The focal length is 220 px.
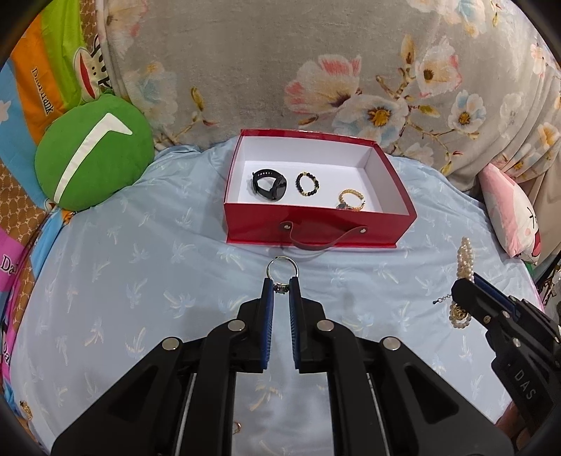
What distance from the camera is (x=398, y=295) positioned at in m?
0.32

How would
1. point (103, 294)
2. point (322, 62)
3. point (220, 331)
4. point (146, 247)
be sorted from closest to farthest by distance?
point (220, 331)
point (103, 294)
point (146, 247)
point (322, 62)

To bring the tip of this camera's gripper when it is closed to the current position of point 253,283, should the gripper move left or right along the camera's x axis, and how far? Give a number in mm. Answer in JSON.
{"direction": "left", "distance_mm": 40}

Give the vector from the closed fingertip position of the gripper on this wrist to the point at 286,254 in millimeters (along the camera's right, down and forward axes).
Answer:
(10, 9, 223)

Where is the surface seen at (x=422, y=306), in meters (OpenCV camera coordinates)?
(0.247, 0.137, 0.298)

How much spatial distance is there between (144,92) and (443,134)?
0.87 metres

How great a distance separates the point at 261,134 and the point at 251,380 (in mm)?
470

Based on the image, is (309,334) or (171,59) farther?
(171,59)

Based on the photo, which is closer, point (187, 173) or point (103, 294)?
point (103, 294)

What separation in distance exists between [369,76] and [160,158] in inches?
23.35

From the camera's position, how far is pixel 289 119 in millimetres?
516

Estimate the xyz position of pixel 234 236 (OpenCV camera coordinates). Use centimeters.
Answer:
(-7.8, 1.6, 36.1)

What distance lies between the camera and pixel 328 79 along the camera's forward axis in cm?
40.8

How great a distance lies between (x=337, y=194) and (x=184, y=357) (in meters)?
0.45

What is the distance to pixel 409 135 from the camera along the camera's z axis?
1.732ft

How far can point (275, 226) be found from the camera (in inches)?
13.30

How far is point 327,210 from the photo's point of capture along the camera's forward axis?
31.0 centimetres

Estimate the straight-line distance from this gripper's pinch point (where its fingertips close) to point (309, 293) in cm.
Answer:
19.4

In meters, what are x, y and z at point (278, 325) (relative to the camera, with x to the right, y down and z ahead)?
(-0.002, 0.132, 0.271)

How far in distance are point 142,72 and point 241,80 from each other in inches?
10.46

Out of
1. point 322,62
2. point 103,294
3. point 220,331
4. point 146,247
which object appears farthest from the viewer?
point 322,62

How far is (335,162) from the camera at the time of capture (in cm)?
52.1

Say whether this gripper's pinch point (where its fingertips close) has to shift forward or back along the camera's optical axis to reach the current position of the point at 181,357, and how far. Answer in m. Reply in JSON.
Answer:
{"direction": "back", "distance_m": 0.071}

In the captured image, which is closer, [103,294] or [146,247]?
[103,294]

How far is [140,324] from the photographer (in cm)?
23.9

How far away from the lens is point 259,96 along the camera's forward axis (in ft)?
1.49

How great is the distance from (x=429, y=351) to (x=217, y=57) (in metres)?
0.70
